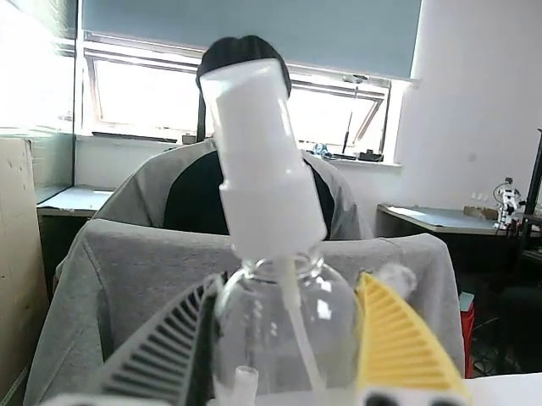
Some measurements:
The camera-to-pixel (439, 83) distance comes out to 2.34 m.
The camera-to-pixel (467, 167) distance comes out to 2.46 m.
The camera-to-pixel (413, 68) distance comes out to 2.30 m.
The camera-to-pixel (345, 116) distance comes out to 2.43 m.
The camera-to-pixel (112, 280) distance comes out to 0.40 m.
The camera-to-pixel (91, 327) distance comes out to 0.40 m.
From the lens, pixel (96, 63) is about 2.06 m away.
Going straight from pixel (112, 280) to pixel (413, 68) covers 2.33 m.
